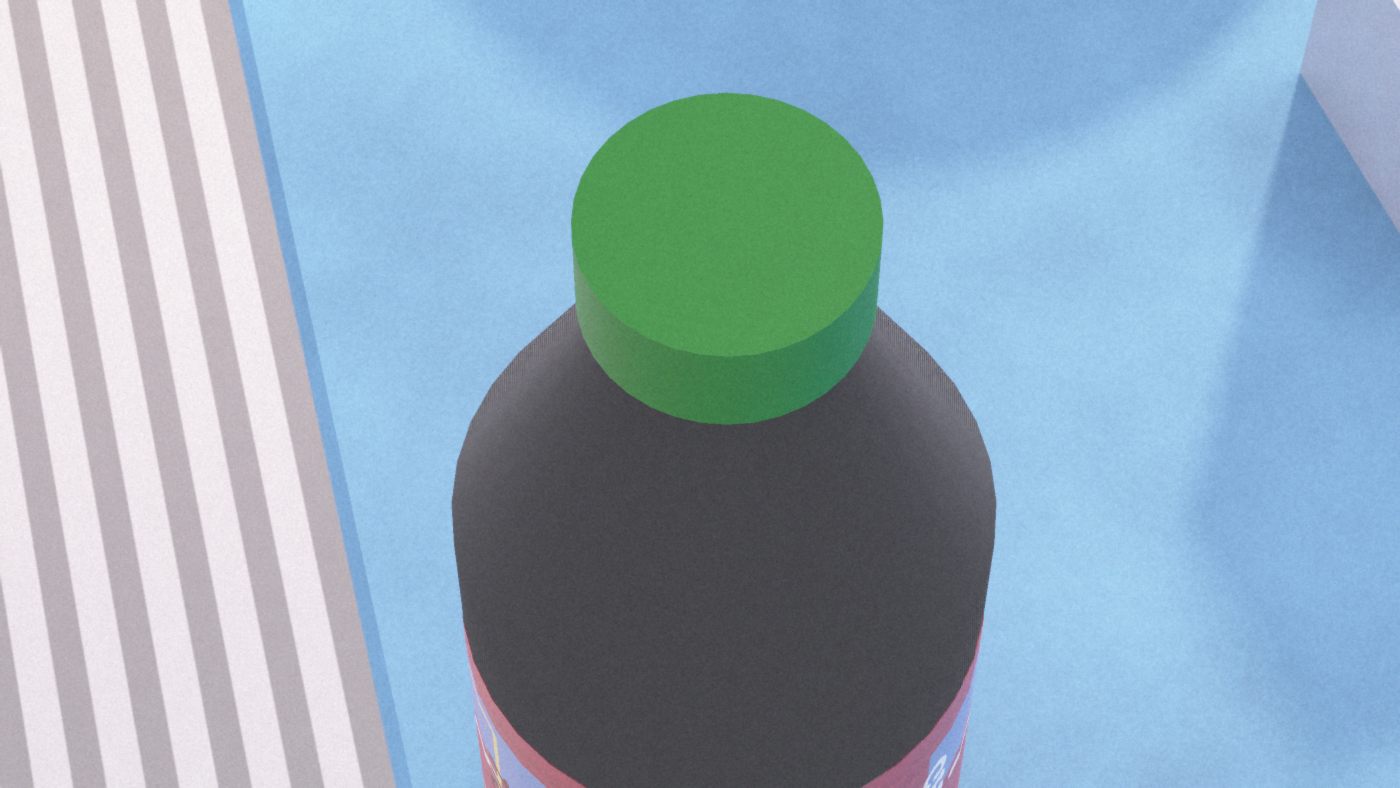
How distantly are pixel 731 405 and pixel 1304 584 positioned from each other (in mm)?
211

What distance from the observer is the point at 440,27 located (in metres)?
0.587

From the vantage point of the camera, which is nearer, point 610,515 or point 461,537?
point 610,515

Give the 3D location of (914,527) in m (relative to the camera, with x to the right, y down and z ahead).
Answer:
(0.022, 0.014, 0.375)

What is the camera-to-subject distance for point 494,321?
55.9cm

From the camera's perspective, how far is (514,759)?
1.346 feet

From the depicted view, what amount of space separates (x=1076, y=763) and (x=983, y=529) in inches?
5.50

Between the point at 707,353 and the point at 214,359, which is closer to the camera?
the point at 707,353

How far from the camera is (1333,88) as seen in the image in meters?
0.572

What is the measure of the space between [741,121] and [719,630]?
0.054m

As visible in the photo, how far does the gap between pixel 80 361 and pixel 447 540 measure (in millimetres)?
835

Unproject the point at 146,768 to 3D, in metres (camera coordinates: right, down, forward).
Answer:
(-0.195, 0.132, 1.268)

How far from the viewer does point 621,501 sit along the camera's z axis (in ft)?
1.196

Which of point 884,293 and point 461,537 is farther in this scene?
point 884,293

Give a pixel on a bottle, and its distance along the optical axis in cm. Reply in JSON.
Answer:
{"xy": [723, 487], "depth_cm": 35.9}

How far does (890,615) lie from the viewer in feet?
1.237

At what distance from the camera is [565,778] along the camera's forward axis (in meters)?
0.400

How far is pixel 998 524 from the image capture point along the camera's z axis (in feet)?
1.775
